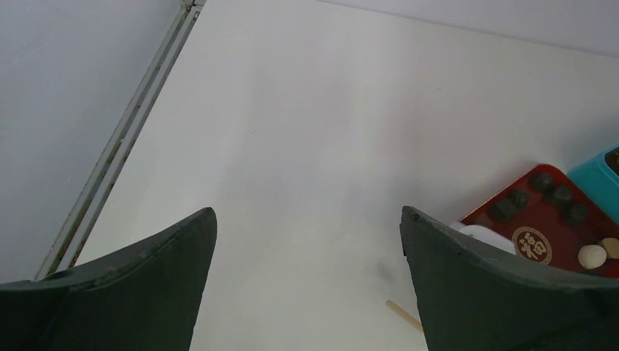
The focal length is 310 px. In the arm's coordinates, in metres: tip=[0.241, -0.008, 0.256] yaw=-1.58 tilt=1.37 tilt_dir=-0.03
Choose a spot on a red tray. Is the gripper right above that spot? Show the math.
Red tray: at (549, 238)
Spot straight below the gripper: (290, 291)
Error right in the picture ≈ 0.356 m
Error up in the picture ≈ 0.070 m
Picture right, in the arm's axes = (cos(yaw), sin(yaw)) = (cos(-1.58), sin(-1.58)) = (-0.009, -1.000)
Picture up, in the arm's axes = (-sin(yaw), cos(yaw)) = (1.000, -0.009)
Move = error right × picture right + error up × picture up = 0.356 × (-0.009, -1.000) + 0.070 × (1.000, -0.009) = (0.067, -0.357) m
Goal = tip + move = (0.241, -0.008) + (0.067, -0.357) = (0.308, -0.365) m
Distance to move = √(0.067² + (-0.357)²) = 0.363 m
Lined up (within 0.02 m)? 0.363 ≥ 0.02, so no
